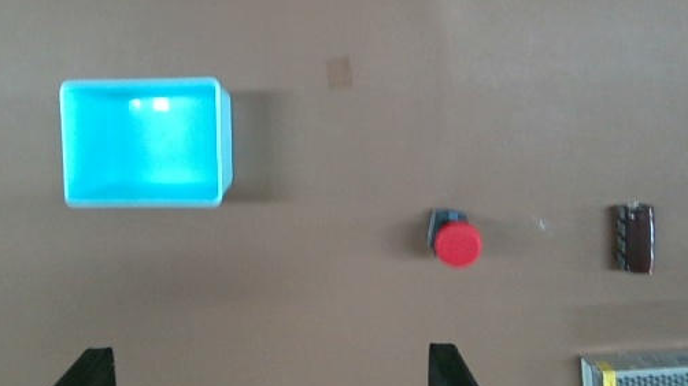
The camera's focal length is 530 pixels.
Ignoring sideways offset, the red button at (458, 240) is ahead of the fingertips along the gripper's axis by 0.277 metres.
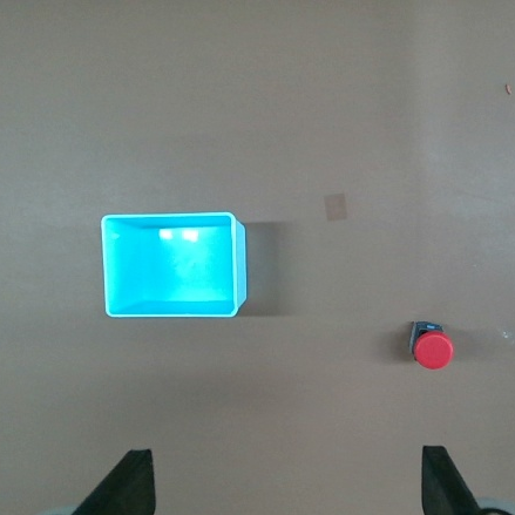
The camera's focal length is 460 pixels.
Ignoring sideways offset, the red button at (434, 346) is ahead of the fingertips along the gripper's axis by 0.290 metres.
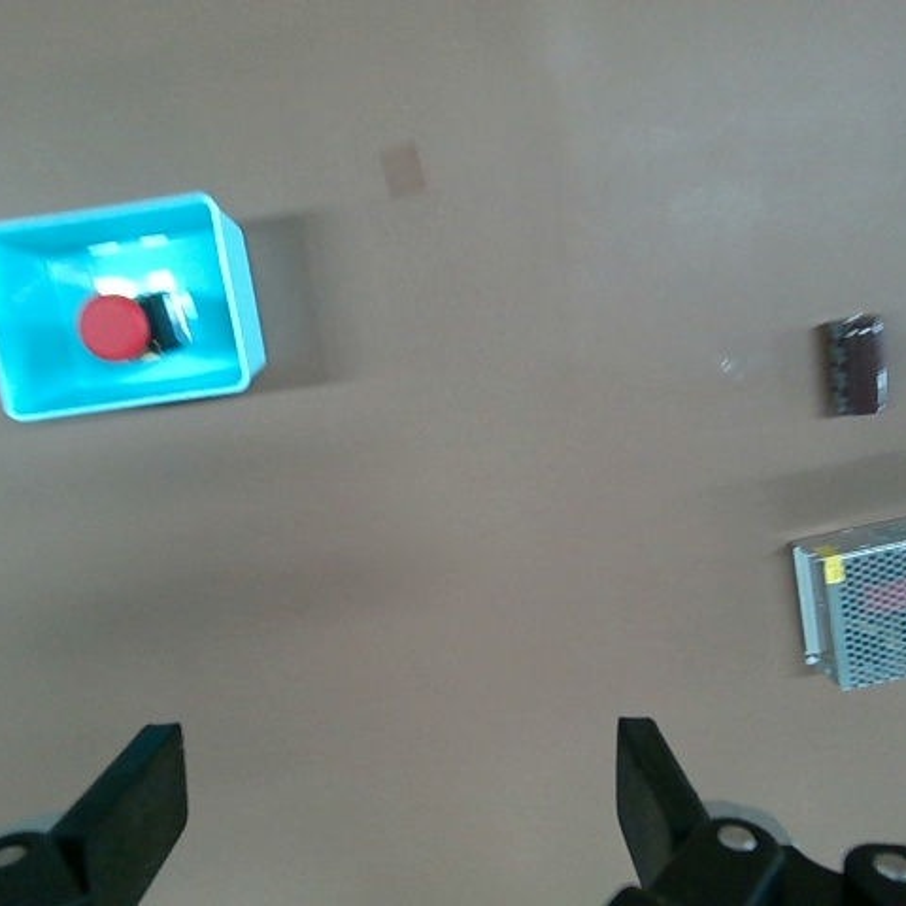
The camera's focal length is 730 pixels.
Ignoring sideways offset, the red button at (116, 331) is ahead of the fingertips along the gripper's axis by 0.251 metres.
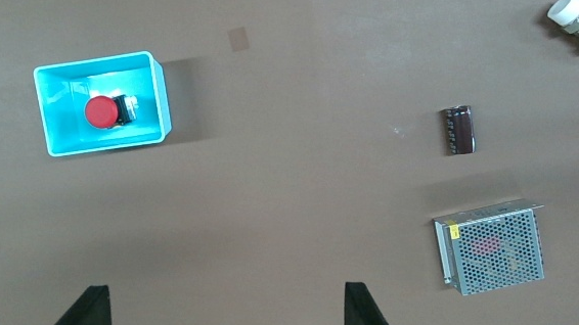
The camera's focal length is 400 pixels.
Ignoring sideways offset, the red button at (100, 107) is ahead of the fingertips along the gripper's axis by 0.307 metres.
